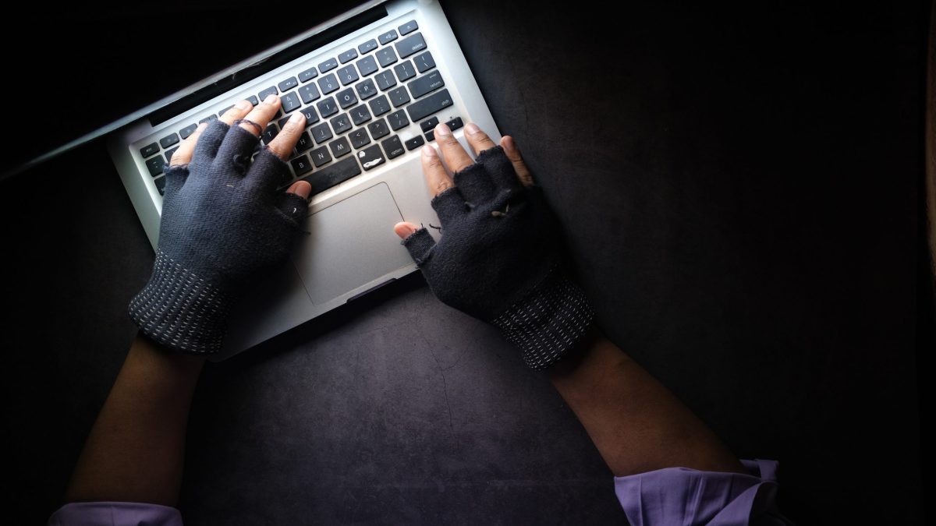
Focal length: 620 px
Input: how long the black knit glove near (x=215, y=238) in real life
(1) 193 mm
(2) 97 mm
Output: 1
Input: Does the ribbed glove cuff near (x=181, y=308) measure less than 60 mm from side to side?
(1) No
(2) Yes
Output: 1
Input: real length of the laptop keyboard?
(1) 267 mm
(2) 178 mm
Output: 1
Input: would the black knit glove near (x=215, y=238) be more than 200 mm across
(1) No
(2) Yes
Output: 1
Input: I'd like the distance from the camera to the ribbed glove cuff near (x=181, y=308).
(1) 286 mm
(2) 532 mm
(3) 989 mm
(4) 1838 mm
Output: 2
